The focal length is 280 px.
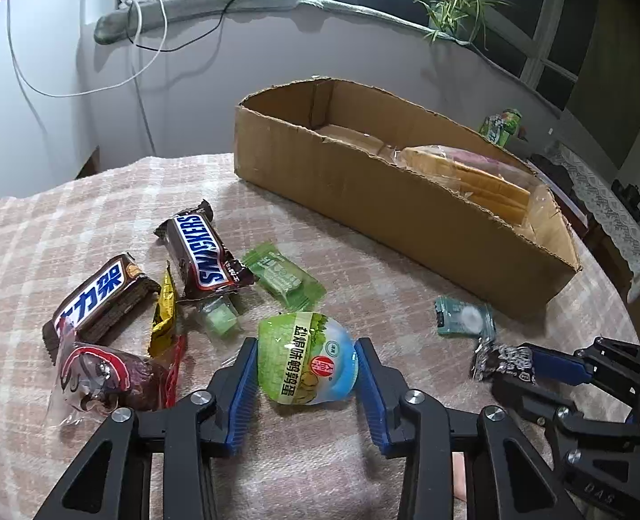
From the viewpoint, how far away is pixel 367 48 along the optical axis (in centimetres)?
48.3

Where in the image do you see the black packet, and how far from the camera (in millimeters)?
(504, 362), 125 millimeters

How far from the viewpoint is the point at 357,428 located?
0.104 meters

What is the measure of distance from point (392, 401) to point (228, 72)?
620 mm

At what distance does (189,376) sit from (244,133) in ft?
0.490

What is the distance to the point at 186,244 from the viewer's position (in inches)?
5.08

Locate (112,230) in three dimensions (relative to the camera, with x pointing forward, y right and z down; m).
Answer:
(0.147, -0.139, -0.022)

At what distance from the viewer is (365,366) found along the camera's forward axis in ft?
0.315

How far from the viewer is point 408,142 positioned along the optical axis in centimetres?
27.0

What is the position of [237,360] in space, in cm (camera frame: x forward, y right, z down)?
(9.5, -3.1, 3.7)

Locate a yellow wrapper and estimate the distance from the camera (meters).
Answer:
(165, 308), 0.103 meters

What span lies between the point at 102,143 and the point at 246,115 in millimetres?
586

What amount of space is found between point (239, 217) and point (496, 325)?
18.8 centimetres

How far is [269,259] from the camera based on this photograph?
0.152 metres

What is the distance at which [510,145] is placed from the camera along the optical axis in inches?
25.95

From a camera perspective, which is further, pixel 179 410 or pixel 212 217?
pixel 212 217

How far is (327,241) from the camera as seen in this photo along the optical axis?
17.5 centimetres

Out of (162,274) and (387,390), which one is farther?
(162,274)

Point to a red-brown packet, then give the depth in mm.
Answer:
[107,375], 68 mm

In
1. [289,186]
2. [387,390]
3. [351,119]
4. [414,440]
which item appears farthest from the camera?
[351,119]
